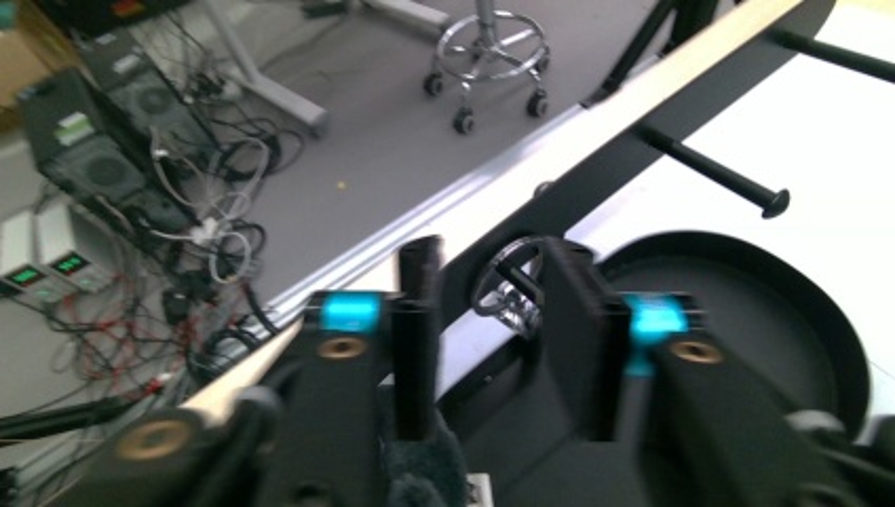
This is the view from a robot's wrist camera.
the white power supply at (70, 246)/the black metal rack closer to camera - the black metal rack
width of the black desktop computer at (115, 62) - 140 mm
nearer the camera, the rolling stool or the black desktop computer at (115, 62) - the black desktop computer
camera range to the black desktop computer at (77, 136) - 1034 mm
